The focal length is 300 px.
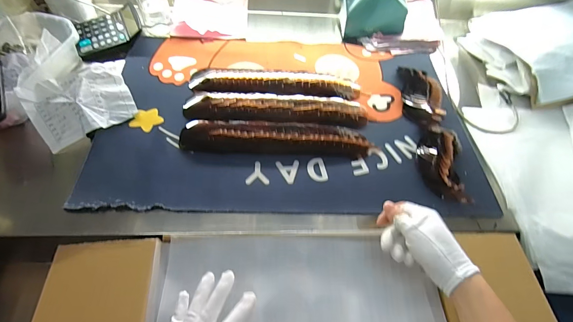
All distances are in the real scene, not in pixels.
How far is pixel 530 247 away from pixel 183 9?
82.9 centimetres

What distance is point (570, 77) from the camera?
623mm

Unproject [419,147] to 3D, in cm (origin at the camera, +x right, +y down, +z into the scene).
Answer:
(24.4, -2.5, 55.7)

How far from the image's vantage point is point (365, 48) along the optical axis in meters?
0.722

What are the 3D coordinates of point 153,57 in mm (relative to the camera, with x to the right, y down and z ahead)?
(-290, -226, 649)

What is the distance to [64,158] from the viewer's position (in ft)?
1.905

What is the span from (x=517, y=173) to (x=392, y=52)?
14.54 inches

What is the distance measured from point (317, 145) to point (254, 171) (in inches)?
4.83

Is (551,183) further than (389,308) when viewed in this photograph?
Yes

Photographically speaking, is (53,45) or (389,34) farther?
(389,34)

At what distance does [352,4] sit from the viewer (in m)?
0.699

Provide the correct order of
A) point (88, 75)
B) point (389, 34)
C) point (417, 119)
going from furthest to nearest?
1. point (389, 34)
2. point (417, 119)
3. point (88, 75)

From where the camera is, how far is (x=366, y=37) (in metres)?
0.724

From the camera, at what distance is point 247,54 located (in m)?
0.670

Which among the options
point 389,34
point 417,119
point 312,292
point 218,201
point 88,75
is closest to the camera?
point 312,292

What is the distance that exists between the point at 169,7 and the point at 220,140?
0.392 metres

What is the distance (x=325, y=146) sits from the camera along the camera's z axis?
54.0cm

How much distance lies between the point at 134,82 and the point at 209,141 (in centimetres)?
22.4

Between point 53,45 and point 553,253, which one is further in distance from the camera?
point 53,45

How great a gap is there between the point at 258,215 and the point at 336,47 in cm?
44.8

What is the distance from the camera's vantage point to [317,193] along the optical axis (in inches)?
19.65

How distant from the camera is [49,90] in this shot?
51.4 cm

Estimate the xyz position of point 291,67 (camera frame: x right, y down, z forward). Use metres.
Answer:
(0.011, -0.206, 0.667)
